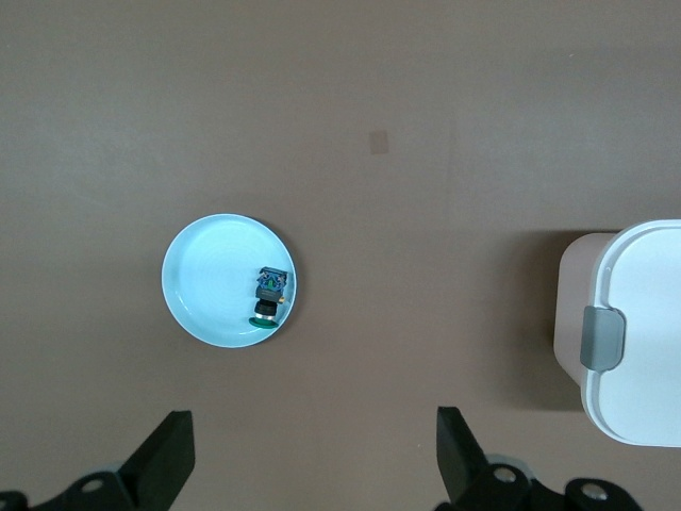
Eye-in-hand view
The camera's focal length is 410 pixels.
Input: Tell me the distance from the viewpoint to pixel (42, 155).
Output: ~55.9 cm
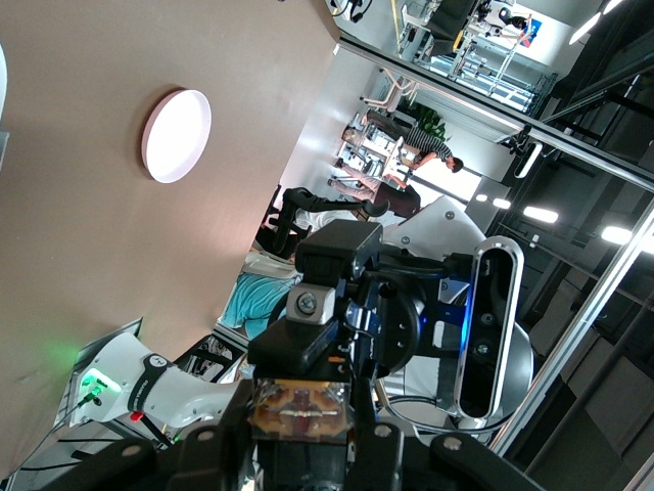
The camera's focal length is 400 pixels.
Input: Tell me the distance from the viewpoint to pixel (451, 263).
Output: ~23.7 cm
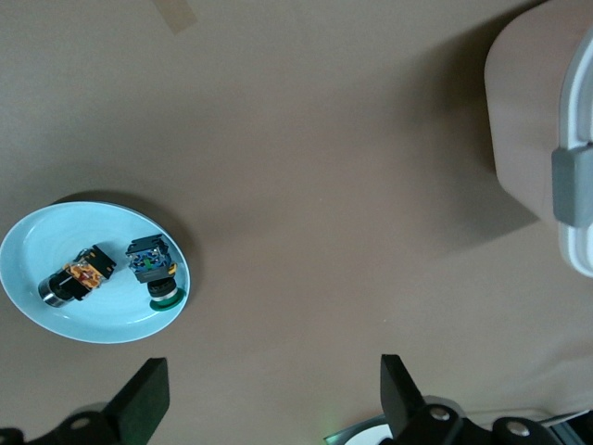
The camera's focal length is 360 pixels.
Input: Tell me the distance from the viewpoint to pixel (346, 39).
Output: ~32.0 cm
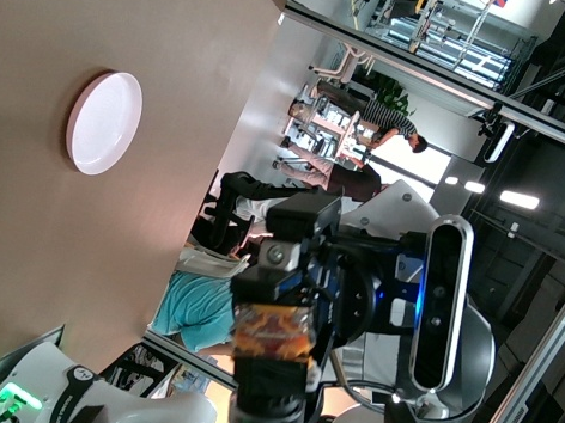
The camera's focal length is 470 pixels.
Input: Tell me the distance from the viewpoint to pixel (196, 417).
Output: ~83.3 cm
